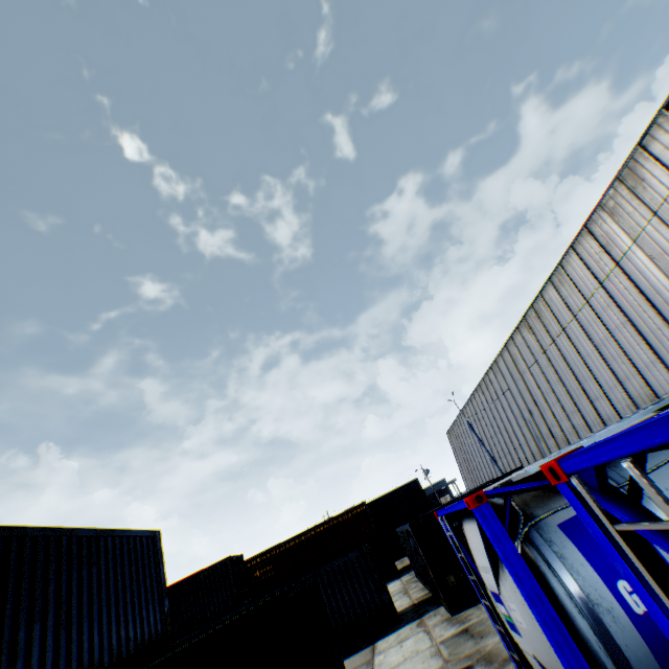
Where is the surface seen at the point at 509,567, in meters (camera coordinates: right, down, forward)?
(1.98, 2.63, 3.78)

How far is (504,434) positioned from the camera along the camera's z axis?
32.8 meters

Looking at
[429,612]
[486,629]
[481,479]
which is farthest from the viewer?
[481,479]

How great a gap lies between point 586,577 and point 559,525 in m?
0.53

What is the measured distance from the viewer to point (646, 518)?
1692 mm

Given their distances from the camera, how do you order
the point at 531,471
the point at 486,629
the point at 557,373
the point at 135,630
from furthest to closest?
the point at 557,373 > the point at 486,629 > the point at 135,630 > the point at 531,471

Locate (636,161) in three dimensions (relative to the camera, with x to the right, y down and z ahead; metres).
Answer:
(12.95, -7.43, 14.36)

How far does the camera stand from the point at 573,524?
4039 millimetres

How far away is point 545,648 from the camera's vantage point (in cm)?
391

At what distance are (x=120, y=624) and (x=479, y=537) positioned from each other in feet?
28.4

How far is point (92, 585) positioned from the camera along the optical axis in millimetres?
7566

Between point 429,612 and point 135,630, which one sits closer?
point 135,630

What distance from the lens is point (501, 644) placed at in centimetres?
788

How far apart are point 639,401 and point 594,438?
56.2ft

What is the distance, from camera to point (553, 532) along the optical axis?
13.2ft

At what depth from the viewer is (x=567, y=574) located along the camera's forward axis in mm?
3727

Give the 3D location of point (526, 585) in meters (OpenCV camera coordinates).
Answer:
(2.11, 2.76, 3.68)

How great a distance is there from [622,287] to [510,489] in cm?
1741

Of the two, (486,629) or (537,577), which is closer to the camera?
(537,577)

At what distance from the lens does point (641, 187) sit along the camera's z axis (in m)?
14.4

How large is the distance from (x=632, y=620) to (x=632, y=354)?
17.6 meters

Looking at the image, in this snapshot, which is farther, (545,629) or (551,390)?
(551,390)

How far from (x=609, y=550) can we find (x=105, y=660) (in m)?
10.0
